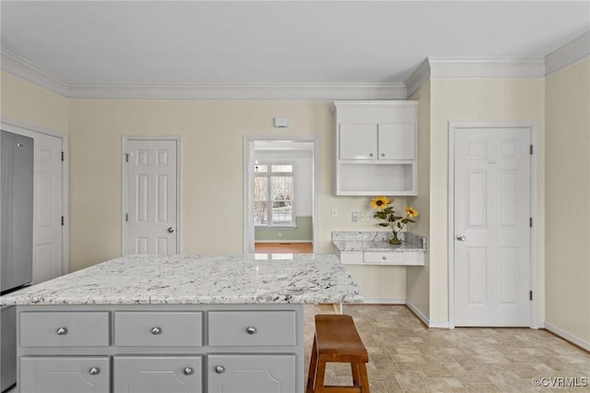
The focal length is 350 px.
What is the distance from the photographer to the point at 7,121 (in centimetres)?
331

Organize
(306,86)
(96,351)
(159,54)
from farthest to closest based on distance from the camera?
1. (306,86)
2. (159,54)
3. (96,351)

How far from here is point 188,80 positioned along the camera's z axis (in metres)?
4.03

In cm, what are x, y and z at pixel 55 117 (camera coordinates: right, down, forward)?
(-274, -90, 398)

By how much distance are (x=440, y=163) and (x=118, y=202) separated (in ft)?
12.1

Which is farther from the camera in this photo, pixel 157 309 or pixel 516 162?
pixel 516 162

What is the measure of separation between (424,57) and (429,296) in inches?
93.5

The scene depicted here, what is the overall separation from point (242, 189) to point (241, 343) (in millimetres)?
2768

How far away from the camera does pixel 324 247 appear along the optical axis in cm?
427

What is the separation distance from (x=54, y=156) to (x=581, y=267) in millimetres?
5416

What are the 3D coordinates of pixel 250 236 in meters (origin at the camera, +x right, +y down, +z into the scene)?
(-0.55, 0.49, 4.29)

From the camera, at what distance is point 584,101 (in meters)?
2.94

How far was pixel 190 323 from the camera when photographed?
5.24 feet

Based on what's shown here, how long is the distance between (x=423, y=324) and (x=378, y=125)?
2186 millimetres

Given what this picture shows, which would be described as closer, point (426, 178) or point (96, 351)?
point (96, 351)

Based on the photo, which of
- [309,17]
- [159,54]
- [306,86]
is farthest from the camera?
[306,86]

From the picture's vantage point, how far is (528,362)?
2.77 m

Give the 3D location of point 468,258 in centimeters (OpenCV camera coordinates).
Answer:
(174, 62, 349)

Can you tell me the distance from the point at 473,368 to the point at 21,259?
12.6 feet

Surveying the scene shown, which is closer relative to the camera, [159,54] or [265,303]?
[265,303]

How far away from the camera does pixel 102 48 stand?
10.4 feet

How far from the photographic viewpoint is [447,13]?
2586mm

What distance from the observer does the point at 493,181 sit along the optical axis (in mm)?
3469
